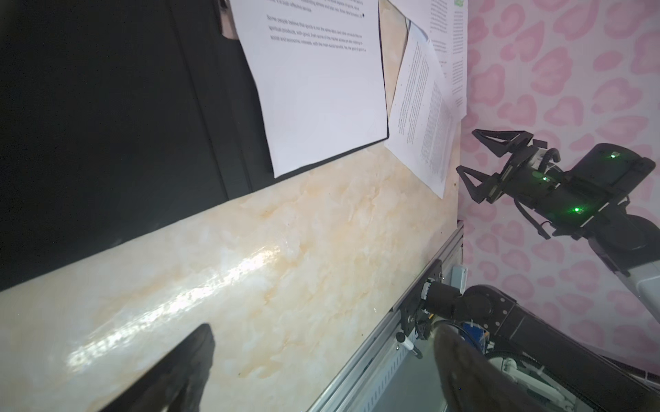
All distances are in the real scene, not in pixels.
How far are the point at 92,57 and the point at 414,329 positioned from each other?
21.87 inches

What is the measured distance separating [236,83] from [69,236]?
5.18 inches

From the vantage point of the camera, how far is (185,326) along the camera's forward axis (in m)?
0.17

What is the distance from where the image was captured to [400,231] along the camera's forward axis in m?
0.40

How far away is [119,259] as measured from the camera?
136 mm

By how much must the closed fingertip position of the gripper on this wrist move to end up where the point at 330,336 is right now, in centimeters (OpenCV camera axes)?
(1.2, 10.3, 19.5)

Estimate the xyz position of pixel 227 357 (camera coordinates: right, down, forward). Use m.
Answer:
(-0.079, 0.119, 0.192)

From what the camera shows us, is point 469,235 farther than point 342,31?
Yes

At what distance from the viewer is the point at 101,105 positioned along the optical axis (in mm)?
122

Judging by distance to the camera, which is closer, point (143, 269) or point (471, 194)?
point (143, 269)

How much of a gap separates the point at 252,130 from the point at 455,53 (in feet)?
1.79

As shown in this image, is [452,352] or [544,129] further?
[544,129]

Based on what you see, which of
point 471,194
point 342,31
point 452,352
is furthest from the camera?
point 471,194

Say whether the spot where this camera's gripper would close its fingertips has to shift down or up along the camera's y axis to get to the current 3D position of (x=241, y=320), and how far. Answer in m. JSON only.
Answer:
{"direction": "down", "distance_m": 0.042}

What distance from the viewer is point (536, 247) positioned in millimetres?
611

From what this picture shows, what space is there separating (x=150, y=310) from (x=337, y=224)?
7.35 inches

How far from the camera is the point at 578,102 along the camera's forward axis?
49.8 cm

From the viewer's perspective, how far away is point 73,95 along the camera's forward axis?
0.12m

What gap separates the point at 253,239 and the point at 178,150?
0.09m

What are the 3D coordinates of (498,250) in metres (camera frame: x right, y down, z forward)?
(0.515, 0.122, 0.671)

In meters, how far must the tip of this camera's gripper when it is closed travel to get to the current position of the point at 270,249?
0.13

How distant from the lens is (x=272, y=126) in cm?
19.5

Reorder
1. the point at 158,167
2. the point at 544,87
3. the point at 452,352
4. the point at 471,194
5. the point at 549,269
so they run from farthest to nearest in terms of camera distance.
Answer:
1. the point at 549,269
2. the point at 544,87
3. the point at 471,194
4. the point at 158,167
5. the point at 452,352

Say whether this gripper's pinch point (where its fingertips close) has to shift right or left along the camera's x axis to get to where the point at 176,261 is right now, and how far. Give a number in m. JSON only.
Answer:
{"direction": "left", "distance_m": 0.098}

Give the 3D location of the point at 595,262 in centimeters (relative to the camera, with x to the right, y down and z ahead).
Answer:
(64.9, 12.6, 54.5)

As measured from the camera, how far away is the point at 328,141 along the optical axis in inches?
9.75

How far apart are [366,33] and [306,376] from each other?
1.259ft
